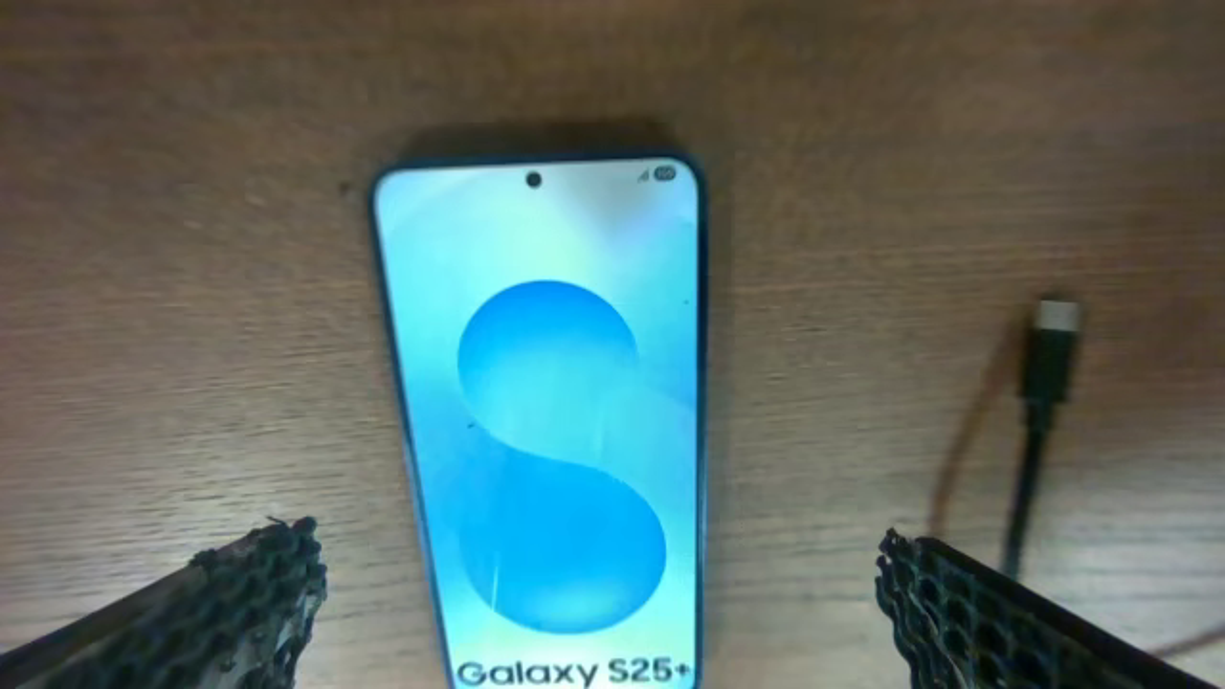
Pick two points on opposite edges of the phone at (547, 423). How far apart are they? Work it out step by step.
Real size: about 7.2 cm
Opposite edges: (408, 426), (701, 420)
Size in the image = sqrt((701 - 408)^2 + (426 - 420)^2) = 293 px
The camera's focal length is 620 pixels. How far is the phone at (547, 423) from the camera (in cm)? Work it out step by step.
Distance = focal length * real size / size in the image = 620 * 7.2 / 293 = 15.2 cm
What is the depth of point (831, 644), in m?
0.188
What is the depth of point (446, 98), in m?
0.138
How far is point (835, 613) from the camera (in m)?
0.184
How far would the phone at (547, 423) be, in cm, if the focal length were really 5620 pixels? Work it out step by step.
Distance = focal length * real size / size in the image = 5620 * 7.2 / 293 = 138.1 cm
